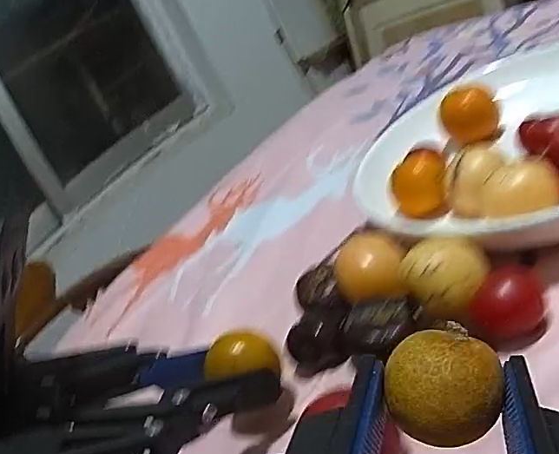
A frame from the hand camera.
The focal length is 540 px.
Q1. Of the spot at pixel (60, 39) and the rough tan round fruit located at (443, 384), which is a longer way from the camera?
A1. The spot at pixel (60, 39)

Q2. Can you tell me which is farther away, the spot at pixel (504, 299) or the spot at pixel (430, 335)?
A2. The spot at pixel (504, 299)

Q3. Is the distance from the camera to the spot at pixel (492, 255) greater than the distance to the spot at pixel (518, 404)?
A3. Yep

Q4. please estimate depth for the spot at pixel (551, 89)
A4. 0.374 meters

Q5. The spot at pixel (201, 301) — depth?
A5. 0.413 meters

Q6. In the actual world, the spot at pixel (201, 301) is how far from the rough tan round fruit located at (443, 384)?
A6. 0.325 meters

